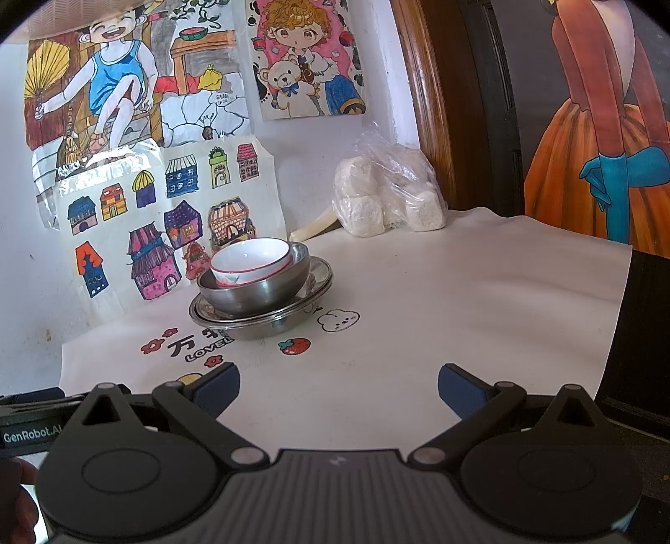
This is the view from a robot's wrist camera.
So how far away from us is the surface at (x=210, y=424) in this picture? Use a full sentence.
The distance between the lens and the surface at (x=210, y=424) is 65 mm.
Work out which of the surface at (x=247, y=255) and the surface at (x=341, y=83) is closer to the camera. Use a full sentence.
Between the surface at (x=247, y=255) and the surface at (x=341, y=83), the one that comes first in depth is the surface at (x=247, y=255).
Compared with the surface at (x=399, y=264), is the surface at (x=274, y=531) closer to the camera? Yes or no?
yes
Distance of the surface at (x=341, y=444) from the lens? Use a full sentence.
In this image, the depth of the surface at (x=341, y=444) is roughly 171 mm.
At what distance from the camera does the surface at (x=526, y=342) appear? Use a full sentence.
The surface at (x=526, y=342) appears at a camera distance of 216 mm.
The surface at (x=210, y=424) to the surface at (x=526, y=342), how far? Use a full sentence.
The vector from the surface at (x=210, y=424) to the surface at (x=526, y=342) has a length of 238 mm.
